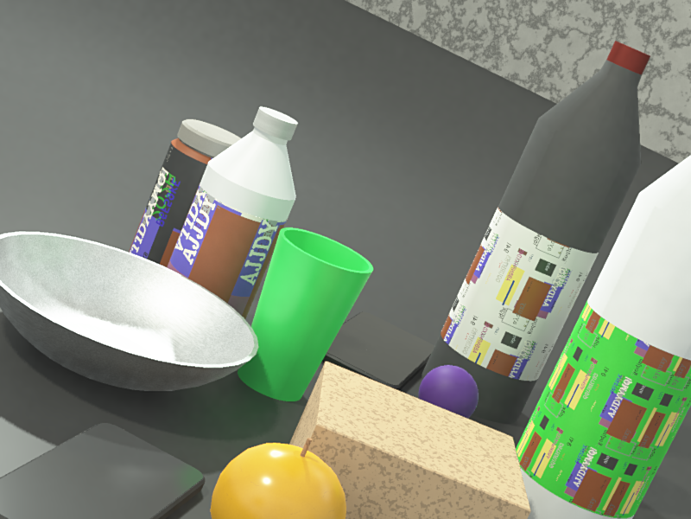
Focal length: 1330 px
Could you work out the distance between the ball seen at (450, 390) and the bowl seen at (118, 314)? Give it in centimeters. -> 25.1 cm
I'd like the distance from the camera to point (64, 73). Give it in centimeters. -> 167.4 cm
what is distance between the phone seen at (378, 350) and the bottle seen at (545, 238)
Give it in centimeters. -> 17.0 cm
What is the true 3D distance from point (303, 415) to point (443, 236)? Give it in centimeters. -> 87.5 cm
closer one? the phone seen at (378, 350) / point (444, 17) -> the phone seen at (378, 350)
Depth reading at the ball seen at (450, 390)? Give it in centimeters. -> 98.6 cm
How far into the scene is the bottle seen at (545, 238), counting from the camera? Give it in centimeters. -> 102.6 cm
